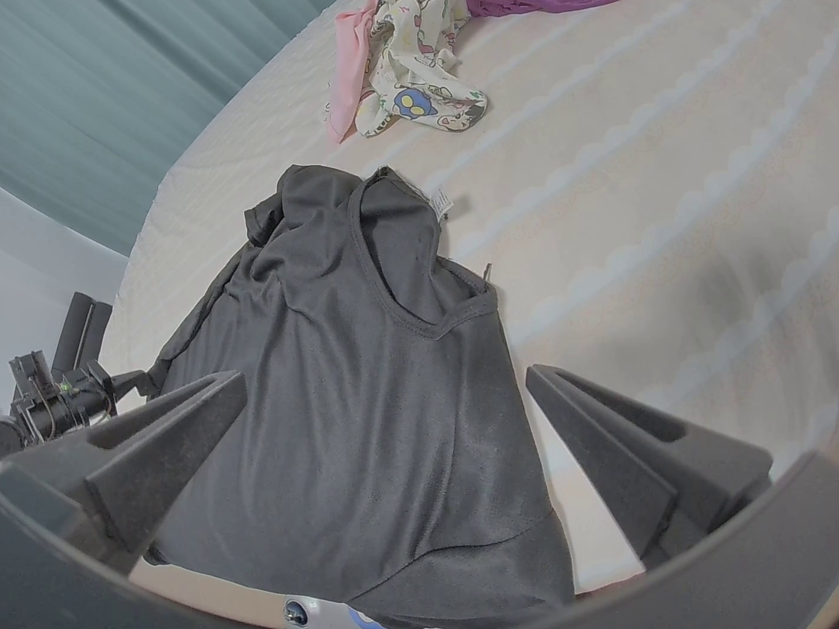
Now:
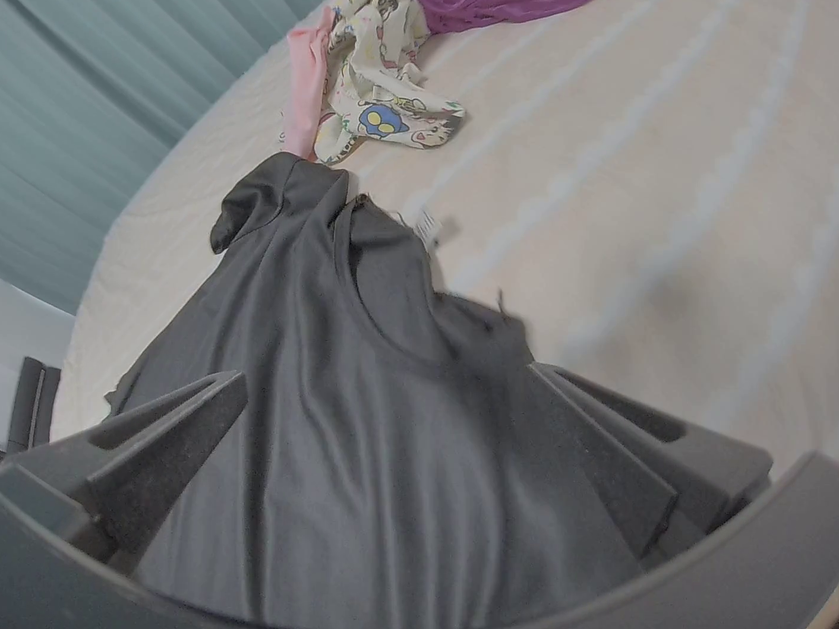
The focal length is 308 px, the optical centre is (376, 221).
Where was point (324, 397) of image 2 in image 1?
[341, 332]
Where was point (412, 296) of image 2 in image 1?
[420, 259]
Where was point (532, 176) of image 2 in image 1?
[534, 169]
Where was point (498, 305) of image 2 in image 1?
[484, 275]
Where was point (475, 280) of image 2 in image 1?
[472, 251]
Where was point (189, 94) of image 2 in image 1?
[242, 52]
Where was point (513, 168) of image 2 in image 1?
[520, 159]
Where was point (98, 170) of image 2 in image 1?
[154, 122]
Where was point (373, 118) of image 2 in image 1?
[406, 101]
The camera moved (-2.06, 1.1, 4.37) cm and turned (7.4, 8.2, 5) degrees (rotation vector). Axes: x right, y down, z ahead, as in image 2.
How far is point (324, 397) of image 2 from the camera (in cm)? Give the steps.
In image 1: (341, 332)
Lens distortion: too large to triangulate
Depth ~ 19.1 cm
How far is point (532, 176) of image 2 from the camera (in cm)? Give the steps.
In image 1: (534, 169)
Lens distortion: too large to triangulate
Depth ~ 19.9 cm
